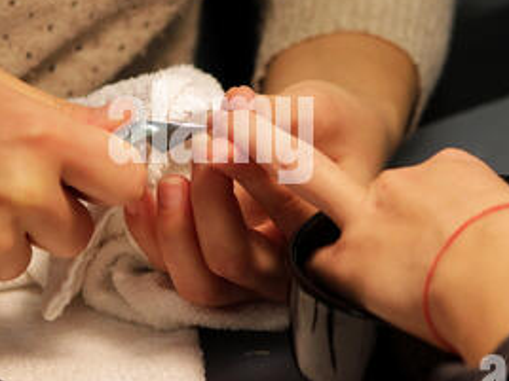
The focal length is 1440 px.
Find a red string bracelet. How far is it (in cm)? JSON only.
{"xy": [466, 226], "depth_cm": 47.3}
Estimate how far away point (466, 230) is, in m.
0.472
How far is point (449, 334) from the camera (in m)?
0.462
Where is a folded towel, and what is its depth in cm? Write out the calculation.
Pixel: (114, 243)
Edge pixels: (135, 321), (162, 71)
Size in pixels = √((162 - 135)² + (321 - 71)²) = 251 px
Actual size ≈ 9.9 cm
Distance = focal length × actual size / size in pixels = 1440 × 9.9 / 251 = 56.8 cm
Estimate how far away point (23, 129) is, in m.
0.509
